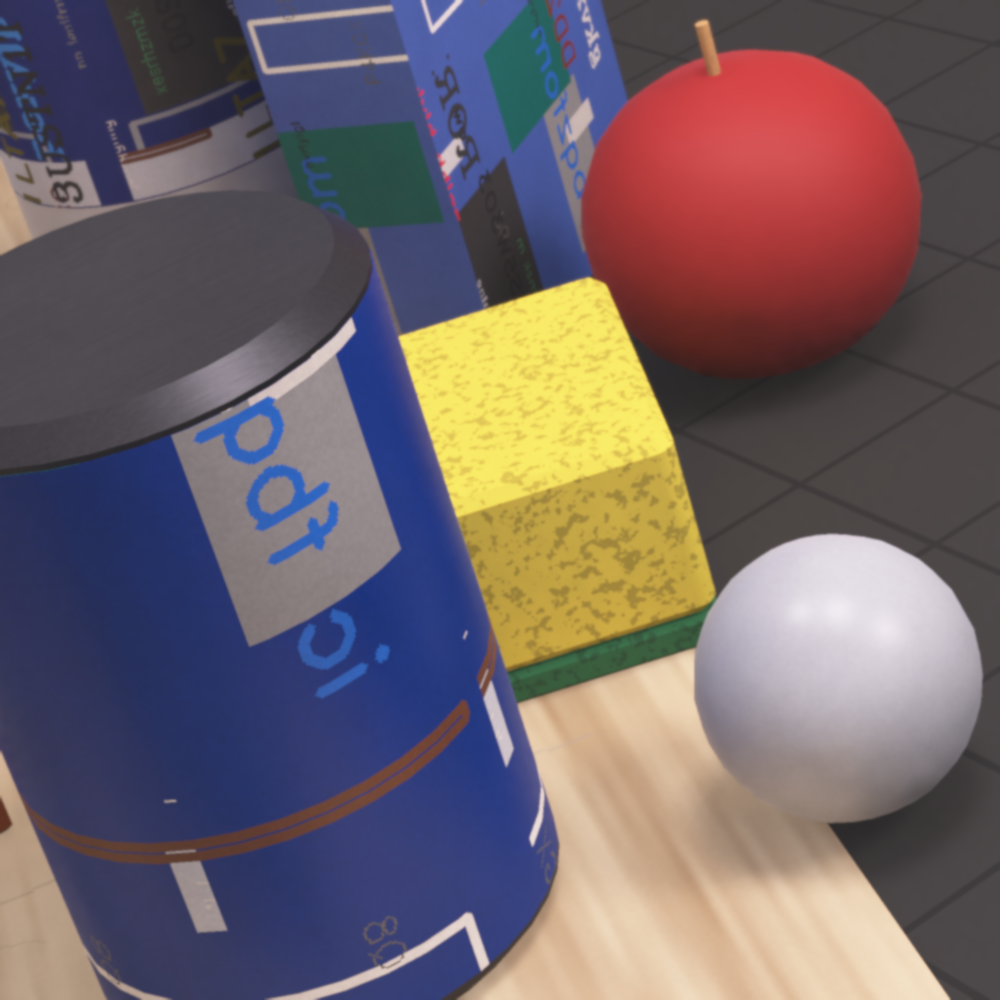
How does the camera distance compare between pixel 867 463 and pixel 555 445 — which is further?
pixel 867 463

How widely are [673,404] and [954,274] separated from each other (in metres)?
0.06

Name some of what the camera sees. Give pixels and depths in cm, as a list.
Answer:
- ball (837, 678): 44.3 cm

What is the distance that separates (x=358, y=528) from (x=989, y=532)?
15.0 cm

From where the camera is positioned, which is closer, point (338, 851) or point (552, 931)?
point (338, 851)

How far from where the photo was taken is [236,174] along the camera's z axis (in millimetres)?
654

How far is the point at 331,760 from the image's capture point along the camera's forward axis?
0.43m

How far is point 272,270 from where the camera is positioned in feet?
1.40

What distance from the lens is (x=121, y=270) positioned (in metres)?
0.44

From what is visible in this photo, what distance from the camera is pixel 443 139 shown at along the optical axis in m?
0.60

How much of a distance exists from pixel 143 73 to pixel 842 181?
0.16 m

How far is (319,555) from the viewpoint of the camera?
0.42 meters

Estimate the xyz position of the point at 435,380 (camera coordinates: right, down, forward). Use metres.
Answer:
(-0.011, -0.021, 0.543)

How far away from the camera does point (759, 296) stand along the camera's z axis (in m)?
0.57

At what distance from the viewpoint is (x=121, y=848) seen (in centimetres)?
43.6

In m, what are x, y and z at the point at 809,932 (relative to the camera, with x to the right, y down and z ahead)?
(0.045, 0.062, 0.449)

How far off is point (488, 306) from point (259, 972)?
20.3cm

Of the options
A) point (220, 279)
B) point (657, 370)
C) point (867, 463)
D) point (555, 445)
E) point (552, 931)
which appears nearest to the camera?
point (220, 279)
